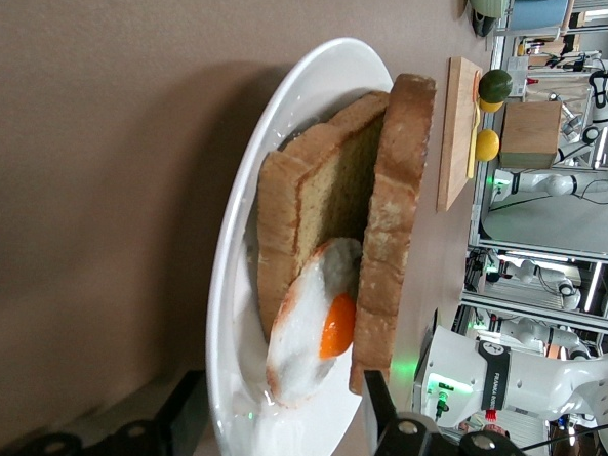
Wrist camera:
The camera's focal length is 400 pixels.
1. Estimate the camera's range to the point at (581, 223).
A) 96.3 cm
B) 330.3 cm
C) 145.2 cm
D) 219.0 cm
D)
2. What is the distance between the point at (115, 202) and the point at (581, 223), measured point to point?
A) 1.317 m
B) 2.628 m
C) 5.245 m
B)
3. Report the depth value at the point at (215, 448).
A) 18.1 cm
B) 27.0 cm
A)
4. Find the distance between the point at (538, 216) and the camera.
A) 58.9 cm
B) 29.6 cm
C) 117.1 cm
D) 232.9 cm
D)
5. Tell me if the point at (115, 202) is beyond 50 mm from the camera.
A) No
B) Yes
B)
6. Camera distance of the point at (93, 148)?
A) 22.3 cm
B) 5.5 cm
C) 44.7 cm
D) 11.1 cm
D)
